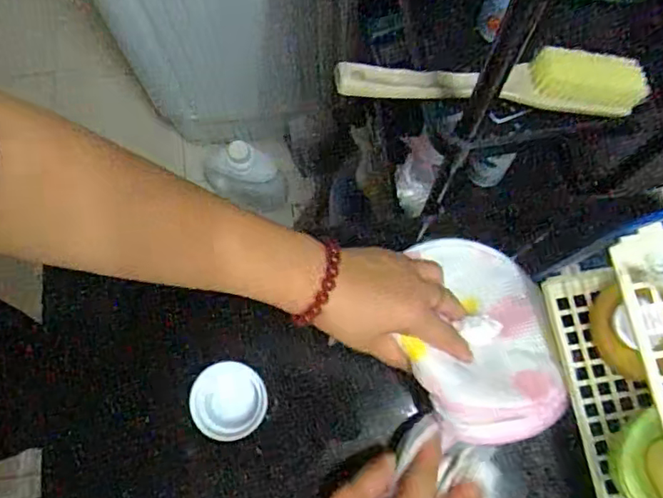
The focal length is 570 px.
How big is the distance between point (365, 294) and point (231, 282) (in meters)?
0.095

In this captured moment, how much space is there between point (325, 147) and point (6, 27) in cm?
55.9

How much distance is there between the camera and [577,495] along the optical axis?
471 mm

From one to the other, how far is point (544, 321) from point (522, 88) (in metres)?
0.200

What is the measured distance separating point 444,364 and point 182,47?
783mm

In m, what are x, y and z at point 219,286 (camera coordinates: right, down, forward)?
(-0.073, 0.024, 0.375)

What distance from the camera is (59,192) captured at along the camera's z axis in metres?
0.321

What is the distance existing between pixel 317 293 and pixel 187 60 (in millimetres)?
761

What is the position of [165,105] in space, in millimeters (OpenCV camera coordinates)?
(-324, -280, 1115)

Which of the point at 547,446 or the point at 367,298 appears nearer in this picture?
the point at 367,298

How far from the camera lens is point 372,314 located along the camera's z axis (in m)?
0.411

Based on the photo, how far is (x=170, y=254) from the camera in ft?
1.165

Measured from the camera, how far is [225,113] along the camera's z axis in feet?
3.633

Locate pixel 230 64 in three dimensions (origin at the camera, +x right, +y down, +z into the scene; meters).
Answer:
(-0.178, -0.326, 1.016)

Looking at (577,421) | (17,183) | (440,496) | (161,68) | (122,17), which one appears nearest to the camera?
(17,183)

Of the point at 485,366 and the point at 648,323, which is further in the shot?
the point at 485,366

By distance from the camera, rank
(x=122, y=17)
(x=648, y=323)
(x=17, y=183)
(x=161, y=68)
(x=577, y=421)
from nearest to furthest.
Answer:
1. (x=17, y=183)
2. (x=648, y=323)
3. (x=577, y=421)
4. (x=122, y=17)
5. (x=161, y=68)

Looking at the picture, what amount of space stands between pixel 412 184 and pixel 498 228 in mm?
118

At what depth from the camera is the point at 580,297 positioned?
489 millimetres

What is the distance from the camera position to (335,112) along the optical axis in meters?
0.975

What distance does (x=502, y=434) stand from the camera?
42.3 centimetres

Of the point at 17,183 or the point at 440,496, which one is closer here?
the point at 17,183

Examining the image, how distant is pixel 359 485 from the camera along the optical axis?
0.401 meters
